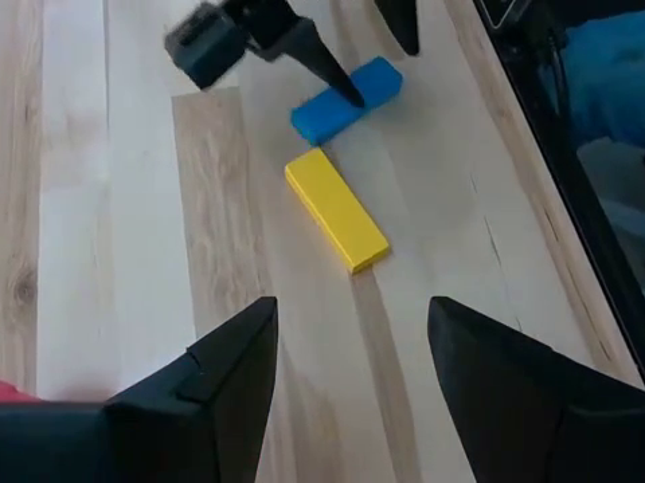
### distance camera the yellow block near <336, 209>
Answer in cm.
Roughly 24.9 centimeters from the viewpoint.

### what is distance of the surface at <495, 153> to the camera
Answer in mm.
The camera is 282 millimeters from the surface at <495, 153>.

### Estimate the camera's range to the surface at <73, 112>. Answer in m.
Looks like 0.287 meters.

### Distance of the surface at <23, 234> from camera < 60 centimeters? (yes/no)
Yes.

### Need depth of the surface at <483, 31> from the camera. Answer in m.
It's 0.319 meters away.

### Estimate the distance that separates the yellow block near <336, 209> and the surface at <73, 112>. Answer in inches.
Roughly 7.6 inches in a straight line.

